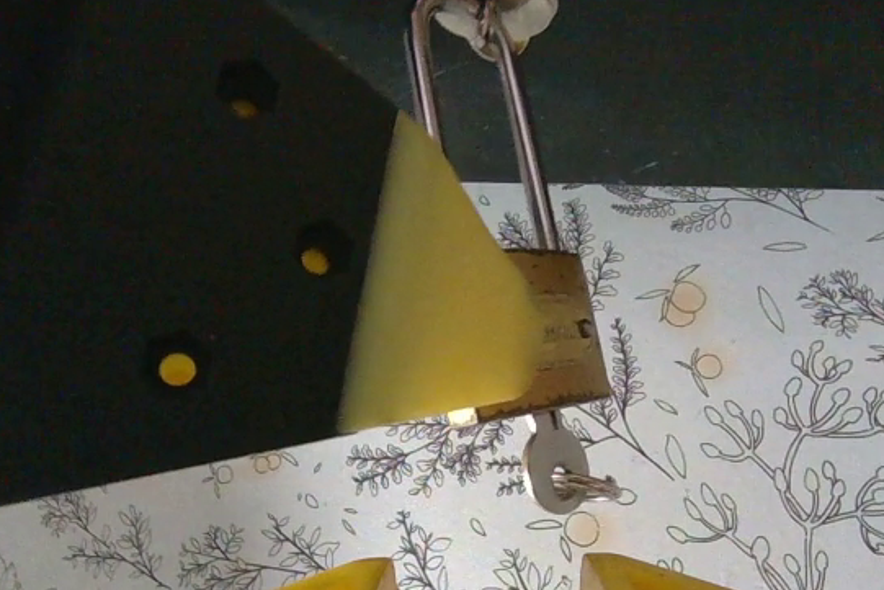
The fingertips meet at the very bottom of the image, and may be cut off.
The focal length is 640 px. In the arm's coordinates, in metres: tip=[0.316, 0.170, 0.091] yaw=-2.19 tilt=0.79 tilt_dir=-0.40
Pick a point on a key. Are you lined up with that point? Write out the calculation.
Key: pixel (549, 463)
Going straight down, the gripper lands at: (552, 576)
Offset right in the image ≈ 0.009 m
Offset up in the image ≈ 0.019 m
Image right, in the arm's axes = (cos(yaw), sin(yaw)) = (cos(-2.19), sin(-2.19)) = (-0.580, -0.814)
Image up, in the arm's axes = (-sin(yaw), cos(yaw)) = (0.814, -0.580)
Move = offset right × image right + offset up × image up = 0.009 × (-0.580, -0.814) + 0.019 × (0.814, -0.580) = (0.010, -0.018) m
Goal = tip + move = (0.316, 0.170) + (0.010, -0.018) = (0.326, 0.152) m
Length of the move = √(0.010² + (-0.018)²) = 0.021 m
Lined up (within 0.02 m)? 0.021 ≥ 0.02, so no
